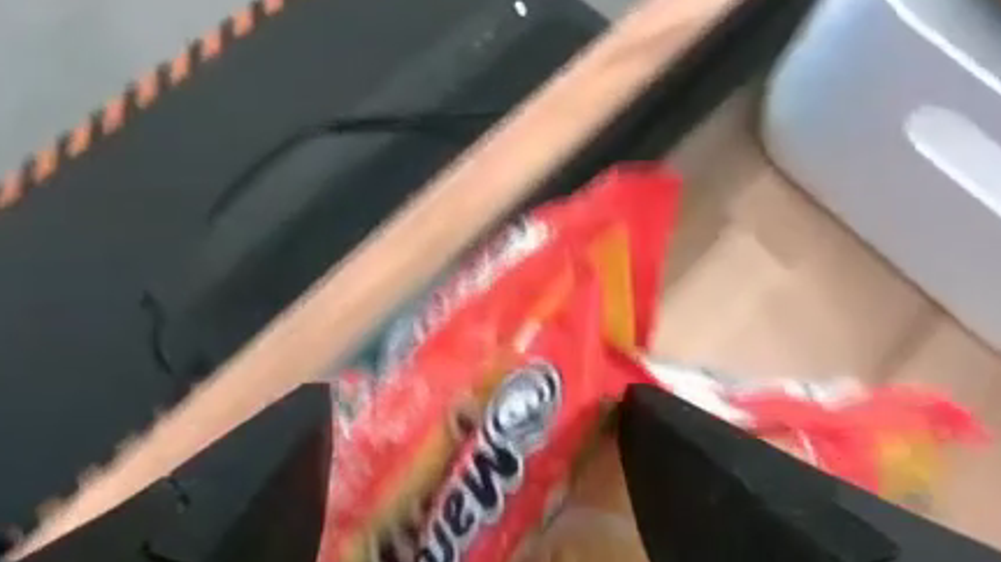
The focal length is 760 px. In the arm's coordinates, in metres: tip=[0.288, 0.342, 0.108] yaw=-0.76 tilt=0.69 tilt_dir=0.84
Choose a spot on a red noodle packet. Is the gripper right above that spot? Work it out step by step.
Red noodle packet: at (491, 423)
Where the gripper would land: (485, 424)
Gap right in the picture ~ 0.001 m
Gap up in the picture ~ 0.000 m
Picture right, in the arm's axes = (cos(yaw), sin(yaw)) = (cos(-0.76), sin(-0.76)) = (0.725, -0.689)
Picture up, in the arm's axes = (-sin(yaw), cos(yaw)) = (0.689, 0.725)
Move = gap right * picture right + gap up * picture up = 0.001 * (0.725, -0.689) + 0.000 * (0.689, 0.725) = (0.001, -0.001) m
Target = tip + move = (0.288, 0.342) + (0.001, -0.001) = (0.289, 0.341) m
Distance to move = sqrt(0.001**2 + (-0.001)**2) = 0.001 m
Lined up (within 0.02 m)? 0.001 < 0.02, so yes
